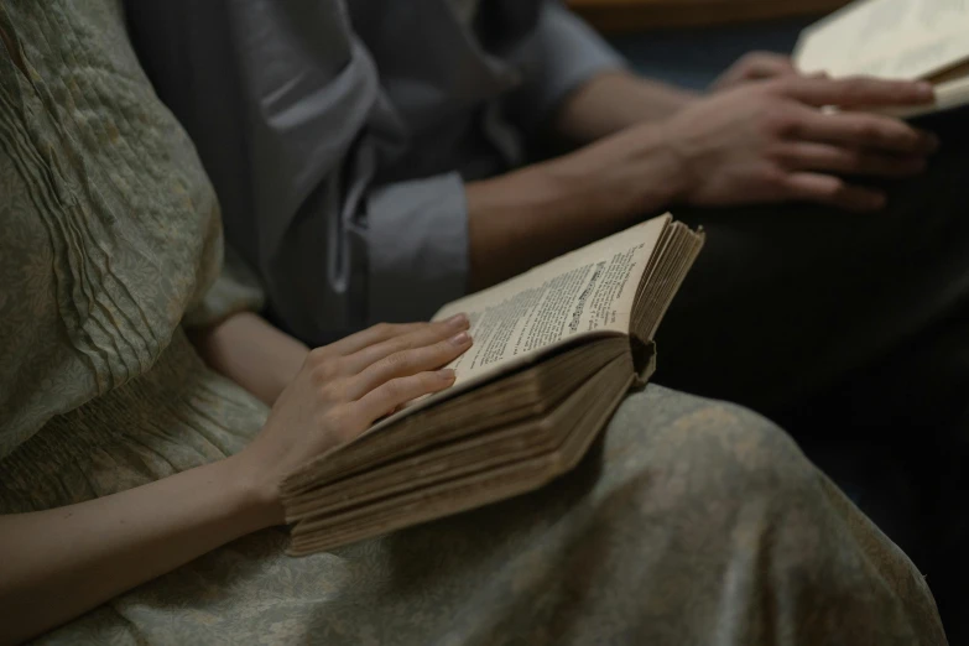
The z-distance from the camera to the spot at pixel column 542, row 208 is 95 centimetres.
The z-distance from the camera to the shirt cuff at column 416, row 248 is 92 centimetres.
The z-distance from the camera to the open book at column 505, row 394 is 60 centimetres.
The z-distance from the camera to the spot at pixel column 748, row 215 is 93 centimetres.
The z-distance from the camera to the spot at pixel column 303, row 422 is 69 centimetres.
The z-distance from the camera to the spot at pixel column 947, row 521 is 88 centimetres.
